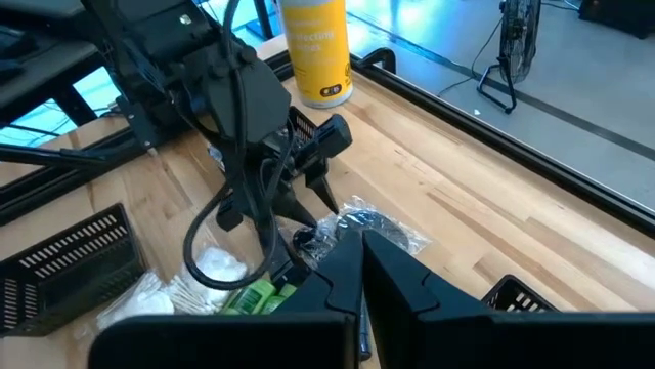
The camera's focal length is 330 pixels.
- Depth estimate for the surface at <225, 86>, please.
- 25 cm
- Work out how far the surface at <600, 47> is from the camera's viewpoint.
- 217 cm
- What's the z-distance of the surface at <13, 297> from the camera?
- 40 cm
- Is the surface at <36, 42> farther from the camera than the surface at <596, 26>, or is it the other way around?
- The surface at <596, 26>
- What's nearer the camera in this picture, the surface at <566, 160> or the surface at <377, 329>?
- The surface at <377, 329>
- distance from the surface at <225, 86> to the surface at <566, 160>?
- 181 cm
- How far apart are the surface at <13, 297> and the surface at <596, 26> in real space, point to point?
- 326 cm
